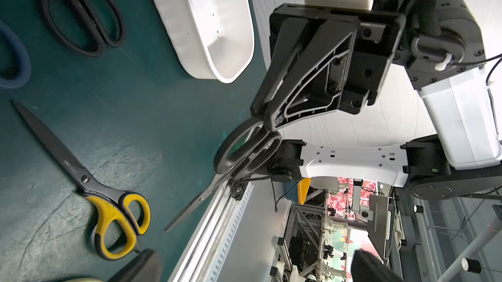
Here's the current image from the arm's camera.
> how far to the black-handled scissors seen at (245, 163) from gripper tips in each direction
Use millimetres.
left by 9; up by 10; forward by 67
> Which way and how far, on each of its three axes, should the hand travel to reach the white storage box seen at (203, 6)? Use millimetres.
left by 89; up by 134; forward by 338
